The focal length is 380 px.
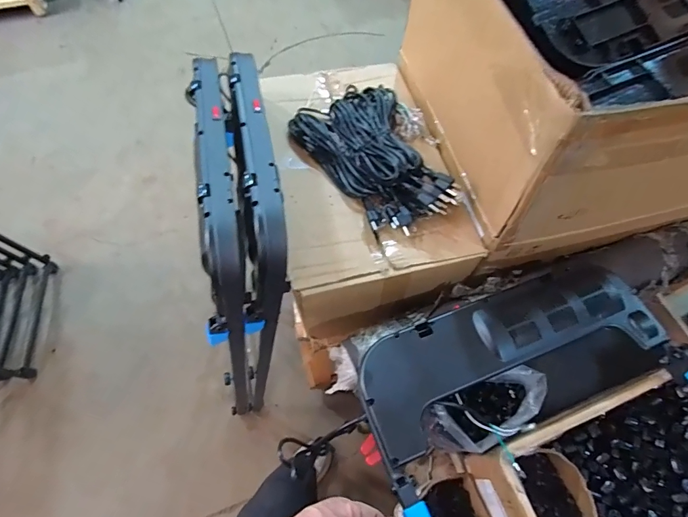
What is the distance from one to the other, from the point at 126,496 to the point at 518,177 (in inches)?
59.29

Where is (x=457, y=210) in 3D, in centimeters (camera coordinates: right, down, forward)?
(20.8, -8.8, 70.2)

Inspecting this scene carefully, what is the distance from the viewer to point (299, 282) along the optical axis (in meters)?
0.624

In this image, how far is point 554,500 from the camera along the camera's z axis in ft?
2.126

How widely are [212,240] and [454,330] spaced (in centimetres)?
38.6

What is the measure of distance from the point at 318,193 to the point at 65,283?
147.2cm

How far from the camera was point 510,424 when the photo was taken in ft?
1.933

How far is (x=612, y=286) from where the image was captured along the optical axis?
2.092 feet

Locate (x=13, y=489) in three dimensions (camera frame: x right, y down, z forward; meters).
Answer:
(-1.175, 0.821, 1.359)

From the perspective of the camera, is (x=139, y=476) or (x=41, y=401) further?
(x=41, y=401)

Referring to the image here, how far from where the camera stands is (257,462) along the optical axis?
1387 mm

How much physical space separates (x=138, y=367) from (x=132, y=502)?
444 millimetres

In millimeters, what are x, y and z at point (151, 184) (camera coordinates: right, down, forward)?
(-933, -359, 1854)

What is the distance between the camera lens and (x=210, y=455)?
136.8 cm

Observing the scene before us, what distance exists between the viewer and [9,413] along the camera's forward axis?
4.569 feet

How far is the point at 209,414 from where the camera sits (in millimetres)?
1389

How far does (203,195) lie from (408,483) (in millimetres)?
469

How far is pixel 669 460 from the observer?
2.231 feet

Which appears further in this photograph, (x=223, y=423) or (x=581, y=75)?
(x=223, y=423)

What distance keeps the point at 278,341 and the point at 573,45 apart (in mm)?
1224

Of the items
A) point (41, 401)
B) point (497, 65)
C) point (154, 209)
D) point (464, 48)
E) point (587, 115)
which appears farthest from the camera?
point (154, 209)

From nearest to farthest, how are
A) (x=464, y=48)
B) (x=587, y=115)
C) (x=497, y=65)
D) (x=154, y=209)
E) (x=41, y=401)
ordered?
1. (x=587, y=115)
2. (x=497, y=65)
3. (x=464, y=48)
4. (x=41, y=401)
5. (x=154, y=209)

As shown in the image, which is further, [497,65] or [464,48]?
[464,48]
